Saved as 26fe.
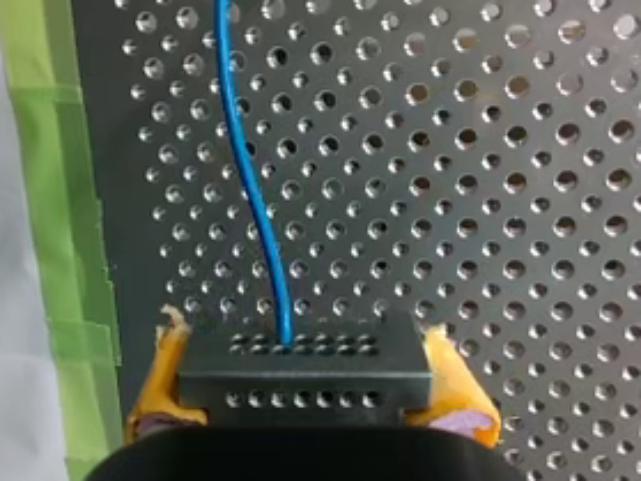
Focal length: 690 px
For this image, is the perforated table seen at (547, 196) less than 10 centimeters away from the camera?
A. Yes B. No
B.
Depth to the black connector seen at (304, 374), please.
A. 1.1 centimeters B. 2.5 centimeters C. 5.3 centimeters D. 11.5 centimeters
D.
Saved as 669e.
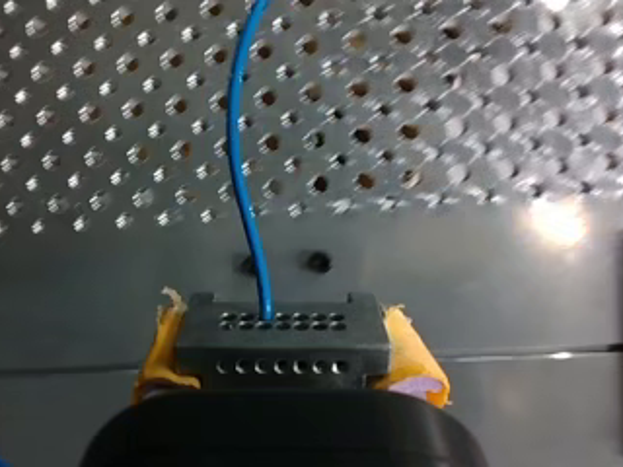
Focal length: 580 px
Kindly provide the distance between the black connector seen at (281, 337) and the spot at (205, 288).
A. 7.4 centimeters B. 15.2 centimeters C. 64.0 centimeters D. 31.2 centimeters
B.
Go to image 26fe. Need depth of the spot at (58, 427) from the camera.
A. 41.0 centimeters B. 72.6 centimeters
A.
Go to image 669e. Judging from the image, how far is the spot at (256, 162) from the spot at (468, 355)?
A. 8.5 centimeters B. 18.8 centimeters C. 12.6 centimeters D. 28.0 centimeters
C.
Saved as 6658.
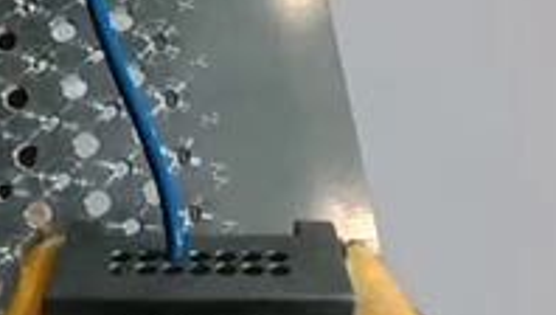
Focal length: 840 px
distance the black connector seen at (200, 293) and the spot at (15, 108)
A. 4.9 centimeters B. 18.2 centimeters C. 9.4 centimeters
B.
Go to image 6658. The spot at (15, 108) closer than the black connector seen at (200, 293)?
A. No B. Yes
A.
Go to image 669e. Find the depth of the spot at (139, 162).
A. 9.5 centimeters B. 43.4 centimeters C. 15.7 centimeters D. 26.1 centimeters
D.
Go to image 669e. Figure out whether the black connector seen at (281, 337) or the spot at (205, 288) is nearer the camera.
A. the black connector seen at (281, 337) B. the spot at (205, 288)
A.
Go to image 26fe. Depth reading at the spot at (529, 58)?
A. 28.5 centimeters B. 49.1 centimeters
A.
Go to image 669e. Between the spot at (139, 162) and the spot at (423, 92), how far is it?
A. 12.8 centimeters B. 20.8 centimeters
A.
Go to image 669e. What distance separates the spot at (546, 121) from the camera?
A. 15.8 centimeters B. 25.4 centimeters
B.
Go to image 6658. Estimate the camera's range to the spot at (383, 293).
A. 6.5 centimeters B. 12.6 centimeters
B.
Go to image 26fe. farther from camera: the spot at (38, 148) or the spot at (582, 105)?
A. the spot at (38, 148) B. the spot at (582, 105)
A.
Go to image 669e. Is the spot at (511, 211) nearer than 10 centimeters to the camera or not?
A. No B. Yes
A.
